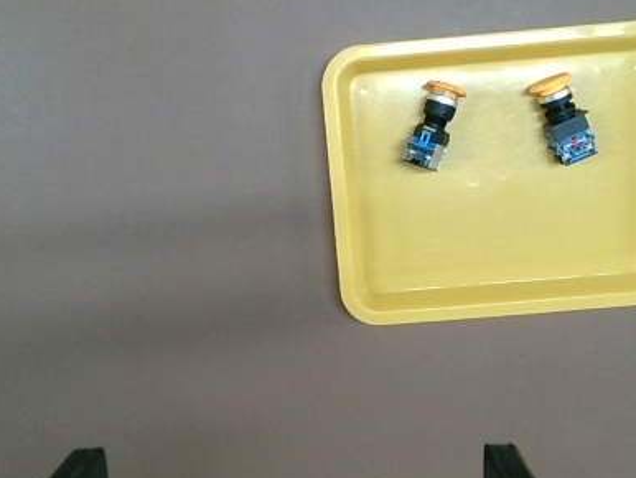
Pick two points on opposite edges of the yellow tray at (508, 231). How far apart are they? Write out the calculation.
True span ≈ 26.1 cm
Opposite edges: (503, 33), (525, 312)
Span in pixels = √((525 − 503)² + (312 − 33)²) = 280 px
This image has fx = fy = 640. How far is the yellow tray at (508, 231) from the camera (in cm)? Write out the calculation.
Distance from the camera = focal length × true span ÷ span in pixels = 640 × 26.1 ÷ 280 = 59.7 cm
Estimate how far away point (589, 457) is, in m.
0.662
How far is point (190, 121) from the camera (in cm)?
61.2
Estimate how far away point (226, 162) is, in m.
0.618
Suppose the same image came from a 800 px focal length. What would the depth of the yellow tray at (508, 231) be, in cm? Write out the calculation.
Distance from the camera = focal length × true span ÷ span in pixels = 800 × 26.1 ÷ 280 = 74.6 cm
